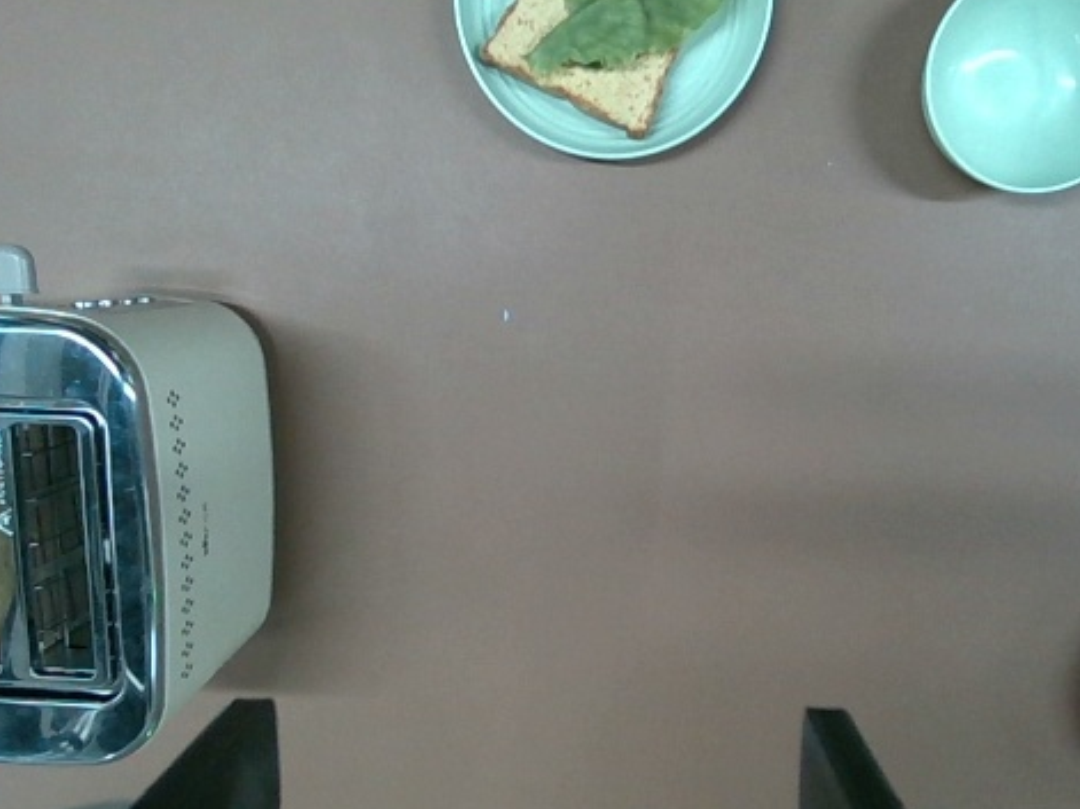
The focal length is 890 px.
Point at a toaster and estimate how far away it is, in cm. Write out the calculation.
Location: (113, 415)
Edges: (56, 304), (86, 762)
Size in the image = √((86 − 56)² + (762 − 304)²) = 459 px
Actual size ≈ 25.3 cm
Distance = focal length × actual size ÷ size in the image = 890 × 25.3 ÷ 459 = 49.1 cm
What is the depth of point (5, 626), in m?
0.472
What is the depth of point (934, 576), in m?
0.628
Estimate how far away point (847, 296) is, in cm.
59.6
